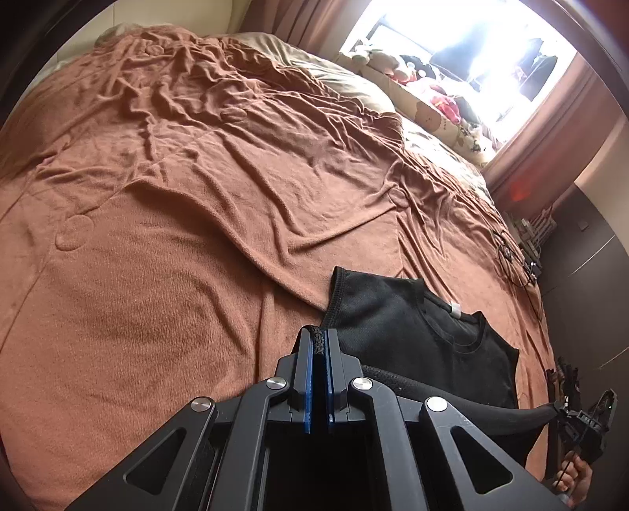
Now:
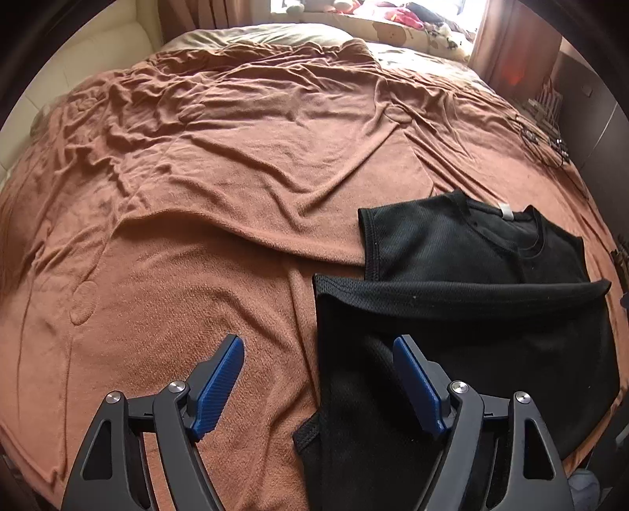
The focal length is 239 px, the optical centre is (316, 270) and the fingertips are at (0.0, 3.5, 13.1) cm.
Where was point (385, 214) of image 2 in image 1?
[354, 278]
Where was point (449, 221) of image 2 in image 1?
[403, 302]
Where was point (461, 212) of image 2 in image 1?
[416, 298]
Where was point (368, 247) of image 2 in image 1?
[333, 299]
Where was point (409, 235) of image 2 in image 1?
[367, 302]
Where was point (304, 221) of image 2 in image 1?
[290, 258]
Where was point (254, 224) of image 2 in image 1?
[250, 243]
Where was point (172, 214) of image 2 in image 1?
[185, 200]
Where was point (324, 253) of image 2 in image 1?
[297, 290]
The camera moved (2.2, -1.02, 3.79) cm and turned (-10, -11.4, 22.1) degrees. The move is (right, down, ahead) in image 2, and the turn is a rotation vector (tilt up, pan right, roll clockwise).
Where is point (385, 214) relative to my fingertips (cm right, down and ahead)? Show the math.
Same point in image 1: (354, 278)
Lens distortion: too large to triangulate
Depth by eye ≈ 21.8 cm
Right of the camera ≈ 6.6 cm
Down from the camera ≈ -5.3 cm
From the fingertips = (right, down, depth) - fingertips = (6.6, -5.3, 21.8) - (0.0, 3.5, 13.1) = (6.6, -8.8, 8.7) cm
Would the fingertips close on that exact spot? no
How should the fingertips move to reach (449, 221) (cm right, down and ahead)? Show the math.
Same point in image 1: (403, 302)
Lens distortion: too large to triangulate
Depth by eye ≈ 22.6 cm
Right of the camera ≈ 14.3 cm
Down from the camera ≈ -5.2 cm
From the fingertips = (right, down, depth) - fingertips = (14.3, -5.2, 22.6) - (0.0, 3.5, 13.1) = (14.3, -8.7, 9.5) cm
Would the fingertips close on that exact spot? no
